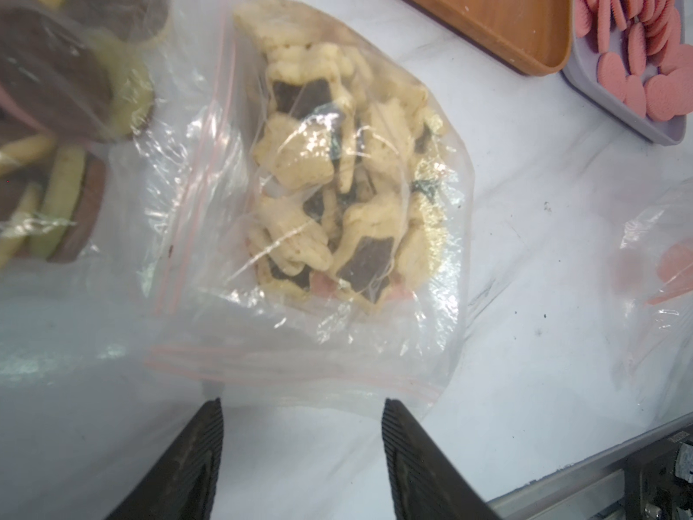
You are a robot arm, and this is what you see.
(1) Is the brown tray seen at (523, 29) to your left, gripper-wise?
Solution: Nope.
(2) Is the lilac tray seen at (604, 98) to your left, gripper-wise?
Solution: Nope.
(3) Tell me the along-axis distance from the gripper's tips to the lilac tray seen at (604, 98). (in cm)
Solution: 20.4 cm.
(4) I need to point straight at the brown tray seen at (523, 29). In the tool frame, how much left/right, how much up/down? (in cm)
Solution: 15.2 cm right / 12.7 cm up.
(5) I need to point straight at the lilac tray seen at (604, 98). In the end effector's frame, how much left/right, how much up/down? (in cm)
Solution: 24.6 cm right / 8.6 cm up.
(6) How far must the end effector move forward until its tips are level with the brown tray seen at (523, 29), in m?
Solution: 0.184 m forward.
